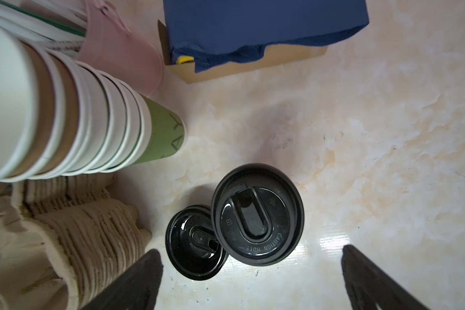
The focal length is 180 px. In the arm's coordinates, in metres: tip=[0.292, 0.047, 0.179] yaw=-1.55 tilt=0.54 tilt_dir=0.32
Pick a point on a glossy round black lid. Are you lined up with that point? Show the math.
Glossy round black lid: pixel (257, 215)
Where the gripper would land: (266, 219)
Offset right in the picture: about -0.009 m
Offset up in the picture: about 0.003 m
Picture right, in the arm's axes = (cos(yaw), sin(yaw)) = (cos(-1.55), sin(-1.55)) = (0.021, -1.000)
Picture up, in the arm's axes = (-sin(yaw), cos(yaw)) = (1.000, 0.021)
Move = offset right * picture right + offset up * picture up = -0.009 * (0.021, -1.000) + 0.003 * (1.000, 0.021) = (0.003, 0.009) m
Target = tip + move = (0.292, 0.047) + (0.003, 0.009) = (0.295, 0.056) m
Distance to move = sqrt(0.003^2 + 0.009^2) = 0.009 m
Lined up (within 0.02 m)? 0.009 < 0.02, so yes
